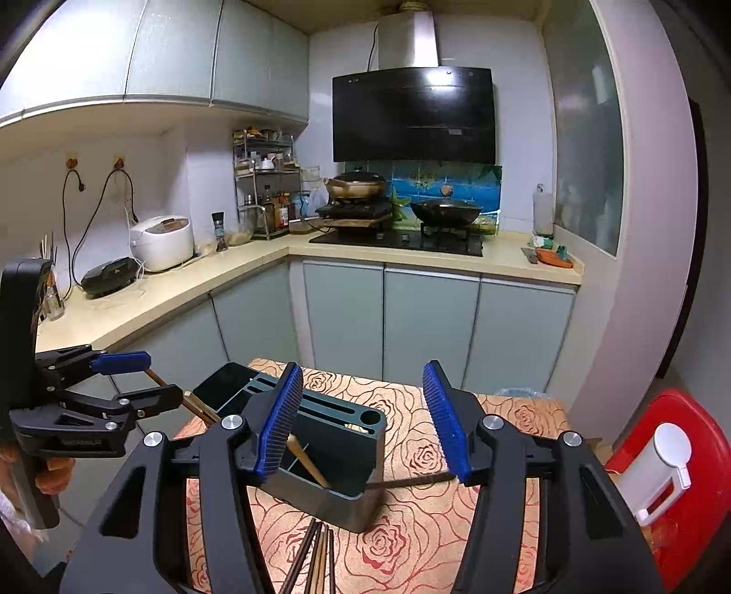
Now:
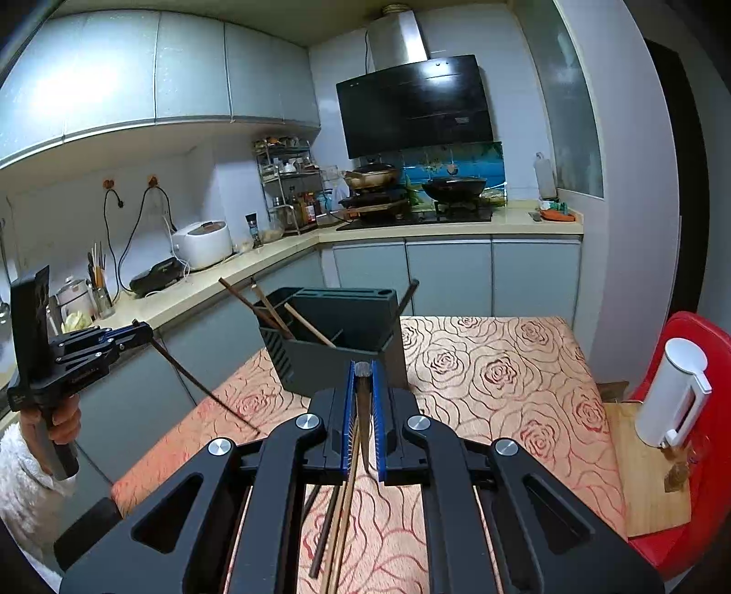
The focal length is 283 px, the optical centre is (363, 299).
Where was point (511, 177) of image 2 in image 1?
[505, 205]
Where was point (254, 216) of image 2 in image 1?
[221, 215]
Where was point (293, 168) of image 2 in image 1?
[271, 164]
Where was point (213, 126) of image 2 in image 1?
[189, 109]
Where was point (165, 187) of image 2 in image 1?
[131, 172]
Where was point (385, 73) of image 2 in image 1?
[389, 74]
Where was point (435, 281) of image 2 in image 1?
[412, 317]
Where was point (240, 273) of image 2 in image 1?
[198, 287]
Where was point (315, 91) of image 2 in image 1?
[309, 82]
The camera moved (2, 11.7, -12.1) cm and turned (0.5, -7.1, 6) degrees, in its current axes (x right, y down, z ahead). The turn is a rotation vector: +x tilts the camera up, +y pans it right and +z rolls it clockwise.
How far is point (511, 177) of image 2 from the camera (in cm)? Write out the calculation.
Same point in image 1: (505, 205)
Lens distortion: too large to triangulate
Depth ≈ 129.5 cm
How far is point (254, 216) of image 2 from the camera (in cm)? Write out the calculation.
Same point in image 1: (221, 215)
Lens distortion: too large to triangulate
Depth ≈ 132.7 cm
